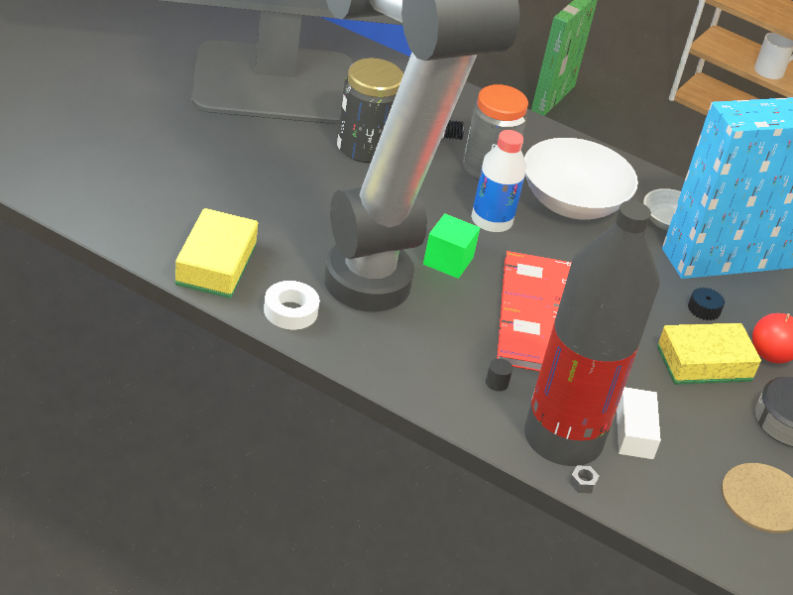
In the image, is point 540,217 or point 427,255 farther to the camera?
point 540,217

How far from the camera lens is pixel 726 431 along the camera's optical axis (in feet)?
5.219

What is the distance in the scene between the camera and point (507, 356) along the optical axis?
5.295 feet

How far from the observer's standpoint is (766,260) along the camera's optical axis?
5.926 feet

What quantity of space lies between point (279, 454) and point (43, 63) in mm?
858

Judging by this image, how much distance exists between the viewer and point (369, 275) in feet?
5.393

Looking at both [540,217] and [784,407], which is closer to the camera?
[784,407]

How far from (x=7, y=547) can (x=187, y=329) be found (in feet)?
1.934

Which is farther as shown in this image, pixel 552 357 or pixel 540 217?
pixel 540 217

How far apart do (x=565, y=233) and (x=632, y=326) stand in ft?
1.447

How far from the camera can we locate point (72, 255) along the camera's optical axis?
169.4 cm

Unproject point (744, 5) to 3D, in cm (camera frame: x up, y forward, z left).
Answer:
(68.5, 336.3, -81.7)

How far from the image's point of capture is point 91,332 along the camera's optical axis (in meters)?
2.660

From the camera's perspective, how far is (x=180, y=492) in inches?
94.72

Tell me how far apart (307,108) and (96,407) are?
84.7 centimetres

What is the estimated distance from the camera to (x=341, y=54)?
204.6 cm

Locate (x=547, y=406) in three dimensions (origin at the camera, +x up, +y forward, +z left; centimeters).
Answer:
(-11.2, 148.3, -15.6)
